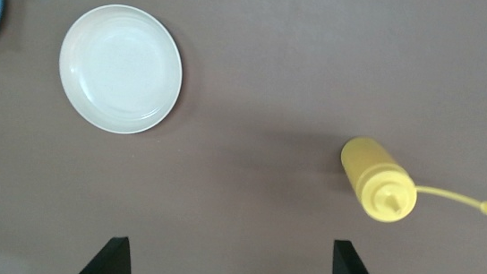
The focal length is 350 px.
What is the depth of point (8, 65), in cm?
58.3
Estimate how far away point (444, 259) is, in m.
0.565
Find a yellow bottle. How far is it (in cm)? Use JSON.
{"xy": [385, 188], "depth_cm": 37.8}
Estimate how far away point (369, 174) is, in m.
0.394
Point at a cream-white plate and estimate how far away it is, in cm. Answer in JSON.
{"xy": [121, 63], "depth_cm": 55.6}
